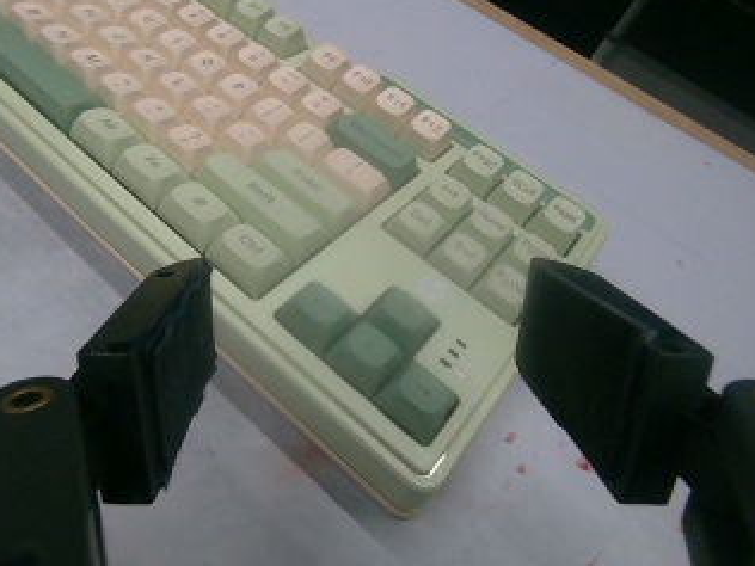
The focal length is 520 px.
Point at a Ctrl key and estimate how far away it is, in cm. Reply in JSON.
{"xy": [247, 259], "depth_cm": 15.9}
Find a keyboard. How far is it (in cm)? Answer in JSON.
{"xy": [237, 149], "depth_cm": 19.0}
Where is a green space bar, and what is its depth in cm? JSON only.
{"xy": [44, 82], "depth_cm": 18.6}
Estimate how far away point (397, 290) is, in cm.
16.6
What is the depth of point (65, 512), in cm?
5.1
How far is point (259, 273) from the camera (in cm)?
15.8
